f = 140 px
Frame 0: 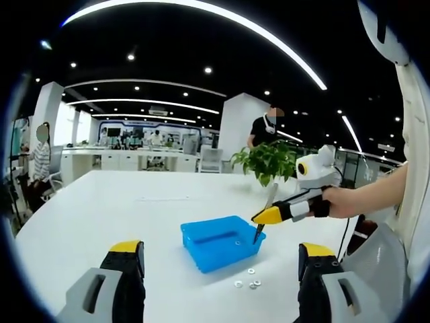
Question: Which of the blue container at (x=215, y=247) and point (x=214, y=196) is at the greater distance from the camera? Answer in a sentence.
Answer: From the camera's viewpoint, the farther of the blue container at (x=215, y=247) and point (x=214, y=196) is point (x=214, y=196).

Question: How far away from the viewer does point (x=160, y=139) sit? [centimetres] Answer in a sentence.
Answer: By my estimate, point (x=160, y=139) is 495.4cm from the camera.

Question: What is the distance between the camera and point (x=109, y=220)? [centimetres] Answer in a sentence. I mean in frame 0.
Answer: The camera sees point (x=109, y=220) at a depth of 31.0cm.

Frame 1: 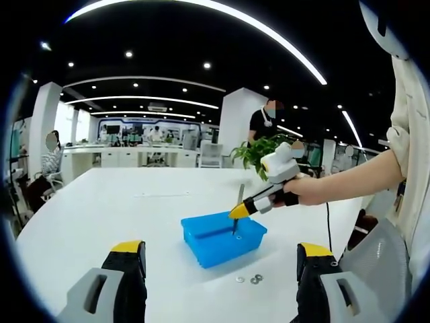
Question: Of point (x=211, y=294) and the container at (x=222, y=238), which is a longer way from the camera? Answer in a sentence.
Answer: Of point (x=211, y=294) and the container at (x=222, y=238), the one sitting further away is the container at (x=222, y=238).

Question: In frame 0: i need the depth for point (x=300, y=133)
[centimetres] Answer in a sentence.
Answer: The scene depth at point (x=300, y=133) is 461.8cm.

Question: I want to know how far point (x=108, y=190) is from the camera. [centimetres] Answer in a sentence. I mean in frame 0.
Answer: Looking through the camera, point (x=108, y=190) is about 51.2cm away.

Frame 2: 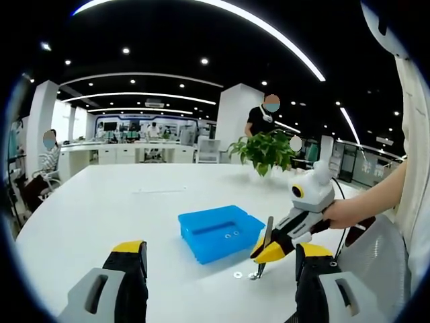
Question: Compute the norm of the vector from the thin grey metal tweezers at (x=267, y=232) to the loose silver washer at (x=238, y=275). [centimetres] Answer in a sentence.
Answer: The distance from the thin grey metal tweezers at (x=267, y=232) to the loose silver washer at (x=238, y=275) is 10.3cm.

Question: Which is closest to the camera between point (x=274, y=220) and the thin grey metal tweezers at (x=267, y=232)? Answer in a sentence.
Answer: From the camera's viewpoint, the closer of point (x=274, y=220) and the thin grey metal tweezers at (x=267, y=232) is the thin grey metal tweezers at (x=267, y=232).

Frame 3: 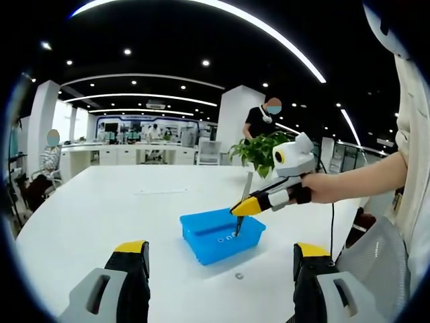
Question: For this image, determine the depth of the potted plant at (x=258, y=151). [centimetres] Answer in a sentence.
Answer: The z-distance from the camera to the potted plant at (x=258, y=151) is 75.6cm.

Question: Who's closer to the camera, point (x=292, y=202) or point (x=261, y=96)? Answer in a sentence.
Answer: Of point (x=292, y=202) and point (x=261, y=96), the camera is closer to point (x=292, y=202).

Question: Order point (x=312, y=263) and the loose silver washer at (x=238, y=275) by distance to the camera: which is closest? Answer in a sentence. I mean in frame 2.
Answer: Out of point (x=312, y=263) and the loose silver washer at (x=238, y=275), closest to the camera is point (x=312, y=263).

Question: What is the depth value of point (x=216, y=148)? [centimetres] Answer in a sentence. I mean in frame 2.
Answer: The camera sees point (x=216, y=148) at a depth of 311.6cm.

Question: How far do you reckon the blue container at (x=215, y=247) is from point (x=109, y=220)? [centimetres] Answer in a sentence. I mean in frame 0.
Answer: The vector from the blue container at (x=215, y=247) to point (x=109, y=220) has a length of 32.4cm.

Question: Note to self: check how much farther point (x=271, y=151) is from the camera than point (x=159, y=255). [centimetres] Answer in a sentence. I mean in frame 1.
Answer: The extra depth of point (x=271, y=151) over point (x=159, y=255) is 47.5cm.

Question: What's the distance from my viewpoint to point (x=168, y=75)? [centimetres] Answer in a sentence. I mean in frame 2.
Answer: From where the picture was taken, point (x=168, y=75) is about 296.5cm away.

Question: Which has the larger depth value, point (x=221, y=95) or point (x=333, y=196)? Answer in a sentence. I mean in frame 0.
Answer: From the camera's viewpoint, the farther of point (x=221, y=95) and point (x=333, y=196) is point (x=221, y=95).

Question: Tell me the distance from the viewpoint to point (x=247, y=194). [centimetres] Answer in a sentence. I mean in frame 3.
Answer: Measured from the camera, point (x=247, y=194) is 24.7cm away.

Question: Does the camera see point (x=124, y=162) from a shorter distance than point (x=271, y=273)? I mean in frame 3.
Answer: nope

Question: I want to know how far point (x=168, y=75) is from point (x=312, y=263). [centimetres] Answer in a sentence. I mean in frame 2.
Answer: A string stretched from point (x=168, y=75) to point (x=312, y=263) would measure 433.0cm.

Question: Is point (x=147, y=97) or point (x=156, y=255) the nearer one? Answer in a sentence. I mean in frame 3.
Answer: In the comparison between point (x=147, y=97) and point (x=156, y=255), the closer to the camera is point (x=156, y=255).

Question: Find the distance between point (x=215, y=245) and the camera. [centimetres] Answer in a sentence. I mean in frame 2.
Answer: The distance between the lens and point (x=215, y=245) is 23.2cm.

